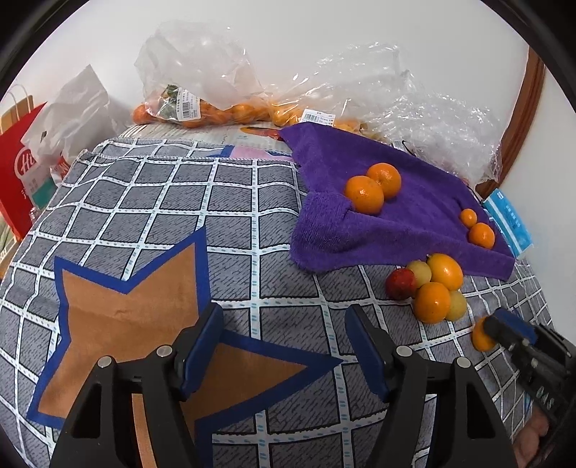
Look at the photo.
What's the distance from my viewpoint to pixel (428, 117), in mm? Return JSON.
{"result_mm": 286}
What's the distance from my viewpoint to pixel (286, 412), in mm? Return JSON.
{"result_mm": 86}
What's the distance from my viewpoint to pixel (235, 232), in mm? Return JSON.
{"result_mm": 160}
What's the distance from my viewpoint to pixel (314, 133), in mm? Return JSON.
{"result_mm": 245}
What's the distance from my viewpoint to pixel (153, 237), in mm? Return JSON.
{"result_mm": 139}
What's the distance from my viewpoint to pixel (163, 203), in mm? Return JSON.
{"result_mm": 164}
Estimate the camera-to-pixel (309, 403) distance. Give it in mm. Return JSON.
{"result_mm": 90}
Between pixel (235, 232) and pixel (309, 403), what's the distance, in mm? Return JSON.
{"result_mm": 123}
